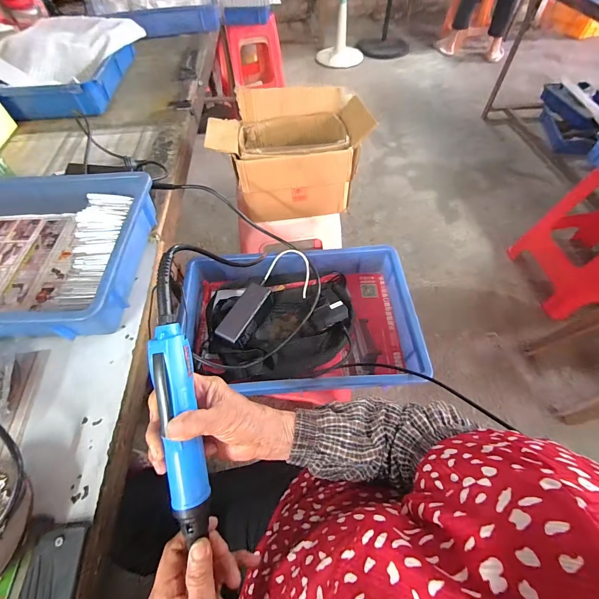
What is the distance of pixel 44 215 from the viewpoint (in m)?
0.585

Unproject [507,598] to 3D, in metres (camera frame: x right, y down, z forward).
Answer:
(0.100, 0.143, 0.146)

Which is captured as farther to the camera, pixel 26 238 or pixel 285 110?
pixel 285 110

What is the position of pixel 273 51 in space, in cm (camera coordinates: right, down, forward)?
(-14.4, -139.0, 170.8)

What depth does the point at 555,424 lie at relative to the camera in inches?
37.48

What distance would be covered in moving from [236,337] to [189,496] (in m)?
0.304

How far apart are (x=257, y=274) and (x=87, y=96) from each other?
1.947 ft

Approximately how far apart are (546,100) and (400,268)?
2355 mm

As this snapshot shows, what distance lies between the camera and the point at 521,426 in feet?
3.139

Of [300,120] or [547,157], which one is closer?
[300,120]

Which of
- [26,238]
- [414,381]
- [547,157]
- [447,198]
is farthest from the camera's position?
[547,157]

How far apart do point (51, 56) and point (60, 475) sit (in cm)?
99.0

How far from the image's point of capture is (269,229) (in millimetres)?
818

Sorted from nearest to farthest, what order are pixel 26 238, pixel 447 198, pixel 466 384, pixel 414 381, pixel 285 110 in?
pixel 414 381 → pixel 26 238 → pixel 285 110 → pixel 466 384 → pixel 447 198

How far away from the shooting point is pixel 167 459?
0.917 ft

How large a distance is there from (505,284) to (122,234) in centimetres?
131.7

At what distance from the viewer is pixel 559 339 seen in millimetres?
1166

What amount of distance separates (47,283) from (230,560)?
1.566 feet

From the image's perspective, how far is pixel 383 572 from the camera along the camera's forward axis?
7.86 inches

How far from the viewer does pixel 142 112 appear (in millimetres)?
785

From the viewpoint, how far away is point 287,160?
0.661 meters

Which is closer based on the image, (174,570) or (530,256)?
(174,570)

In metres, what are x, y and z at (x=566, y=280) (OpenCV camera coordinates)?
(0.990, -0.071, 1.117)
